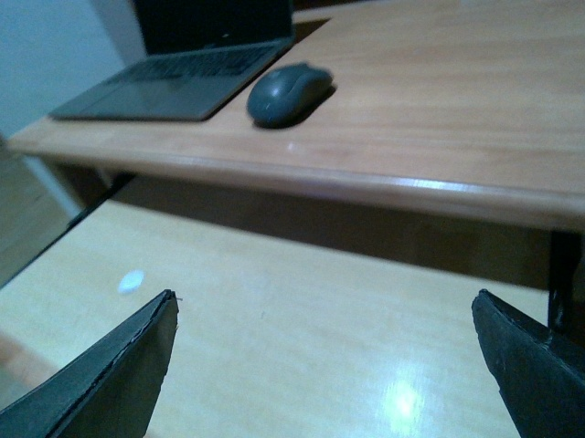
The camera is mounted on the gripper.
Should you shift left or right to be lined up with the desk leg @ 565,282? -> right
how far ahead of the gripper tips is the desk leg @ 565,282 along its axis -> 4.4 inches
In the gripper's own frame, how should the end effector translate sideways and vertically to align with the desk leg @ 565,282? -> 6.8 inches right; 3.3 inches down
